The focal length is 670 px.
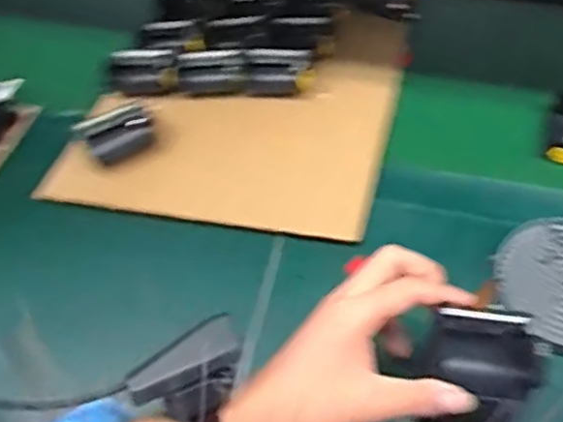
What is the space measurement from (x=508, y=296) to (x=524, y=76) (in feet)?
1.622

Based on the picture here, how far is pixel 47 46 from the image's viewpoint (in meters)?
1.076

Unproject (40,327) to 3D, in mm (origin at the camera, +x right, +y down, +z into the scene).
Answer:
(-212, 101, 651)

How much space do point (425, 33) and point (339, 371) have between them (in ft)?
1.931

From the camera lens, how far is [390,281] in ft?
1.463

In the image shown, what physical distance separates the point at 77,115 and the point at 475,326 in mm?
492

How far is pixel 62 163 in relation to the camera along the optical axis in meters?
0.683

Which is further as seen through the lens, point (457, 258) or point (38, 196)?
point (38, 196)

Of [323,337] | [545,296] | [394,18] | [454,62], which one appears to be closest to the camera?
[323,337]

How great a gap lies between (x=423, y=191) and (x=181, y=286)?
23.6 centimetres

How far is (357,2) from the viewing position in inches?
31.88

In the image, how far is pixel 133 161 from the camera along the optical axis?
27.04 inches

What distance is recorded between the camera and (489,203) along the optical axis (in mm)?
596

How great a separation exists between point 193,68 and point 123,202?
16.6cm

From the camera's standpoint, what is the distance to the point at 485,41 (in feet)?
2.915

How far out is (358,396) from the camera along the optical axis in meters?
0.421

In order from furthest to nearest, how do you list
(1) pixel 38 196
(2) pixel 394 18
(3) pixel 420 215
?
1. (2) pixel 394 18
2. (1) pixel 38 196
3. (3) pixel 420 215

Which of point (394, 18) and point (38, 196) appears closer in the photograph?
point (38, 196)

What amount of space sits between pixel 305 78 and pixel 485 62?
33.5cm

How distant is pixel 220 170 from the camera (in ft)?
2.260

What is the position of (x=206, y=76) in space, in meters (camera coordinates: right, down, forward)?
(-0.079, -0.146, 0.729)

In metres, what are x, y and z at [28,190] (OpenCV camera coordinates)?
(-0.239, -0.023, 0.685)
